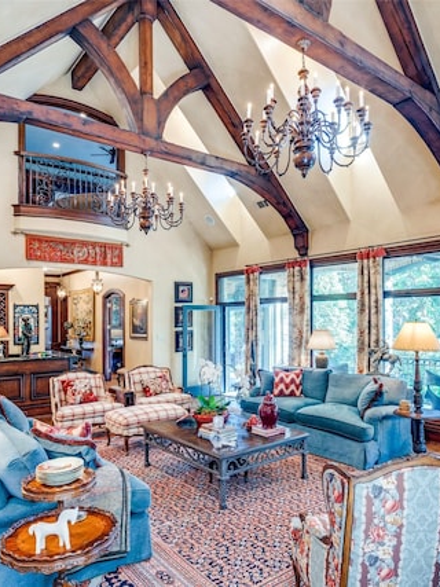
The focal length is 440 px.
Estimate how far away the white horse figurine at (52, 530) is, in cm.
212.1
